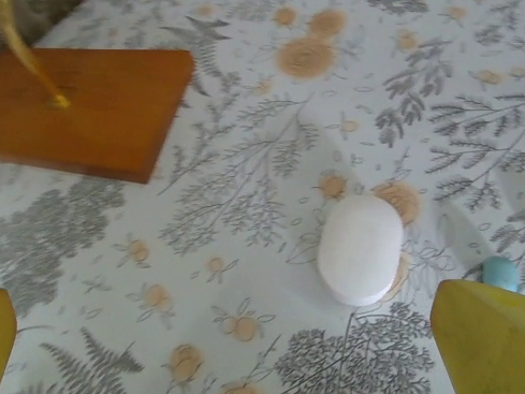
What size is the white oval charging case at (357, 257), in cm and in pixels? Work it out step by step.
Actual size ≈ 6.1 cm
Edges: (346, 304), (373, 195)
Size in the image = sqrt((373 - 346)^2 + (304 - 195)^2) = 112 px
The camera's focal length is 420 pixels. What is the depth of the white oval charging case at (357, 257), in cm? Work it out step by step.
Depth = focal length * actual size / size in the image = 420 * 6.1 / 112 = 22.9 cm
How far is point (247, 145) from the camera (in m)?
0.306
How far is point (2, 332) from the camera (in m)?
0.087
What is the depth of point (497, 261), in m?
0.212
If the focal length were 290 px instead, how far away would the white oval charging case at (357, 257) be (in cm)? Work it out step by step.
Depth = focal length * actual size / size in the image = 290 * 6.1 / 112 = 15.8 cm
